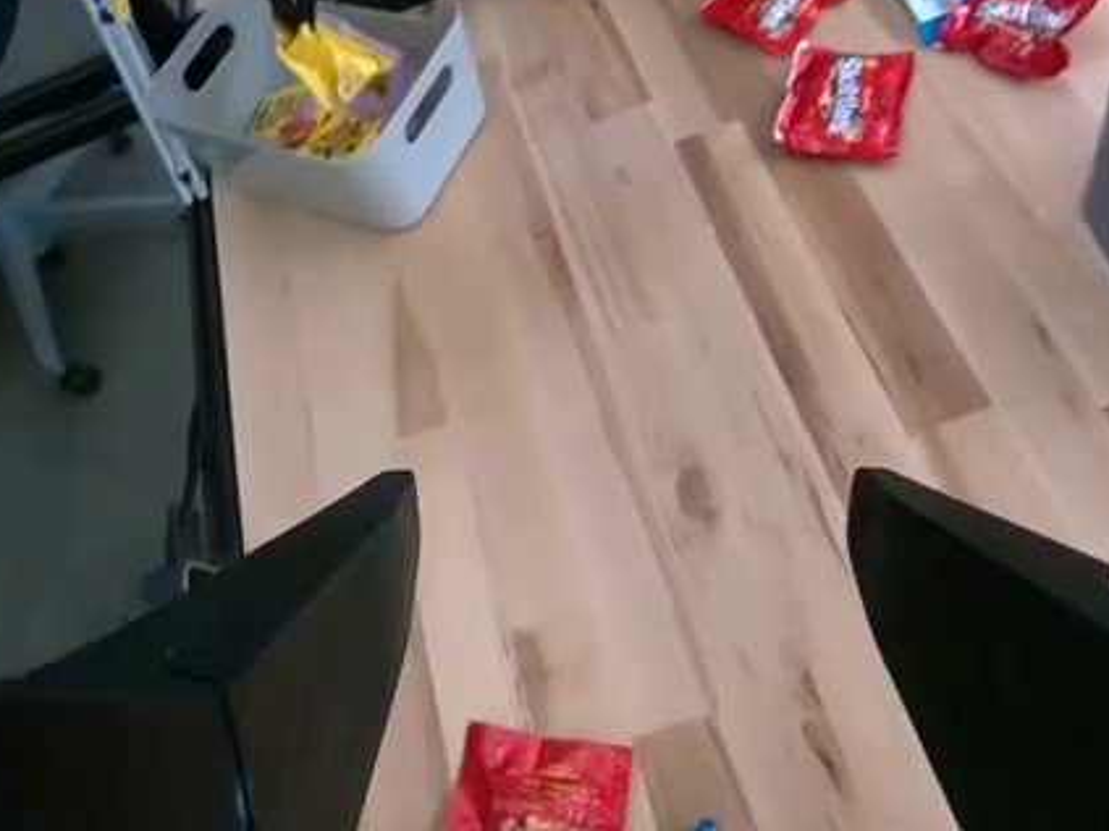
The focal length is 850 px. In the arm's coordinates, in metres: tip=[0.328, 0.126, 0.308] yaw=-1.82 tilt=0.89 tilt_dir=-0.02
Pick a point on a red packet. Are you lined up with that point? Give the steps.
Red packet: pixel (544, 782)
Spot straight below the gripper: (785, 731)
Gap right in the image ≈ -0.110 m
Gap up in the image ≈ -0.020 m
Image right, in the arm's axes = (cos(yaw), sin(yaw)) = (cos(-1.82), sin(-1.82)) = (-0.247, -0.969)
Image up, in the arm's axes = (-sin(yaw), cos(yaw)) = (0.969, -0.247)
Move = gap right × image right + gap up × image up = -0.110 × (-0.247, -0.969) + (-0.020) × (0.969, -0.247) = (0.008, 0.112) m
New position = tip + move = (0.328, 0.126) + (0.008, 0.112) = (0.336, 0.238) m
Distance to move = √(0.008² + 0.112²) = 0.112 m
Lined up (within 0.02 m)? 0.112 ≥ 0.02, so no
